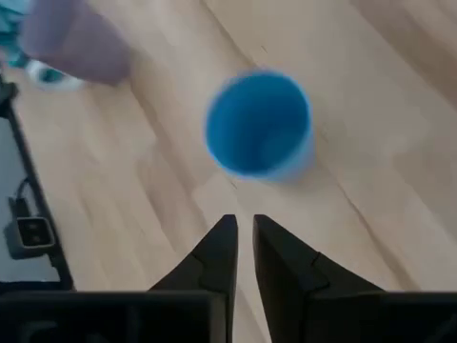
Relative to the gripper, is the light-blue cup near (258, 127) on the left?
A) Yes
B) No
B
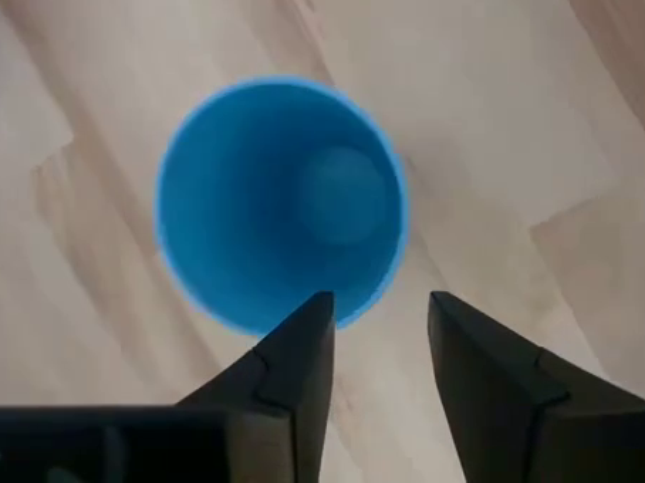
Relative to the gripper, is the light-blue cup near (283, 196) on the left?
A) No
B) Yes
B
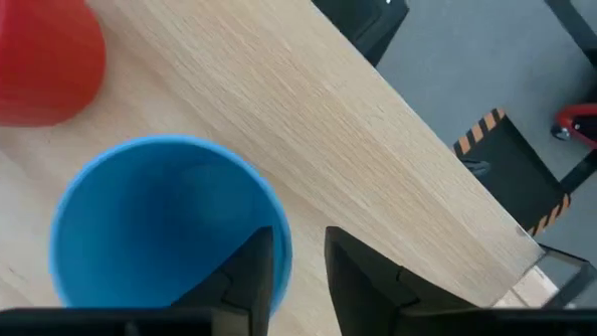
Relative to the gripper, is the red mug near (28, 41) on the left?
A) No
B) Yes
B
